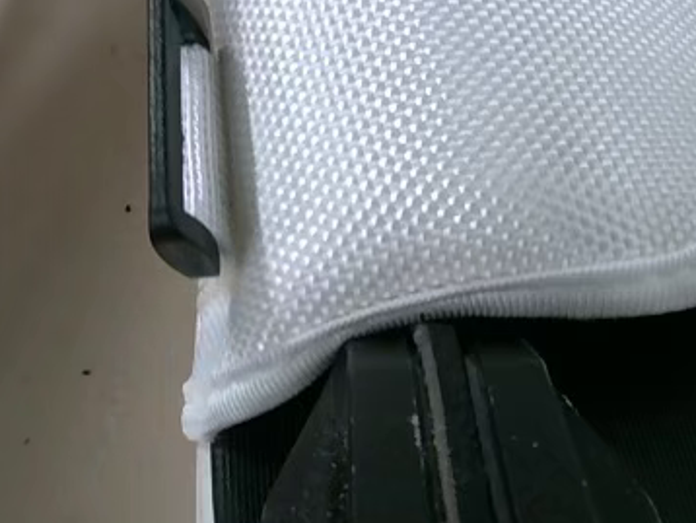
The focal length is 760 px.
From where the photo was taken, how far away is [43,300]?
5.61 inches

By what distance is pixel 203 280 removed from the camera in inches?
3.69

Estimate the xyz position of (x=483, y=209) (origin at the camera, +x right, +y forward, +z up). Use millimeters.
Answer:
(14, 81, 6)

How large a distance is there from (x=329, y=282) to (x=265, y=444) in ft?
0.082

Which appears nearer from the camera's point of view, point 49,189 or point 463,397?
point 463,397

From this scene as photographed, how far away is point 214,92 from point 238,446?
4.3cm

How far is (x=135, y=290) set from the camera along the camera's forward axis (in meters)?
0.144

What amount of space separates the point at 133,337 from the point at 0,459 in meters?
0.029

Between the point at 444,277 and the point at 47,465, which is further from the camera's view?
the point at 47,465

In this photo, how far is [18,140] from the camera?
0.539 feet

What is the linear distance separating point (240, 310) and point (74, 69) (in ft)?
0.376

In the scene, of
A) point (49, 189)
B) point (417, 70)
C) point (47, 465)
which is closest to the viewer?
point (417, 70)

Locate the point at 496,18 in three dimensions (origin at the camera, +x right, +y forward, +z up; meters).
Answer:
(0.018, 0.093, 0.030)

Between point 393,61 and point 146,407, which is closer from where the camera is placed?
point 393,61

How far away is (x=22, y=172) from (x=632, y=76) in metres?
0.123

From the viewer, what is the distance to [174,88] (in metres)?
0.085

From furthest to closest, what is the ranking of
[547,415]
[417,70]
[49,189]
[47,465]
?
[49,189], [47,465], [417,70], [547,415]

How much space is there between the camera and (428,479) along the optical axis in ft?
0.203

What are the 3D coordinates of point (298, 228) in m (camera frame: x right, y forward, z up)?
(-0.006, 0.085, 0.004)

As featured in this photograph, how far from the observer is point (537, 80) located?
0.090 metres

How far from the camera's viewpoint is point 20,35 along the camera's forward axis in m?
0.183

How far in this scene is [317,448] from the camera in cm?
7.0
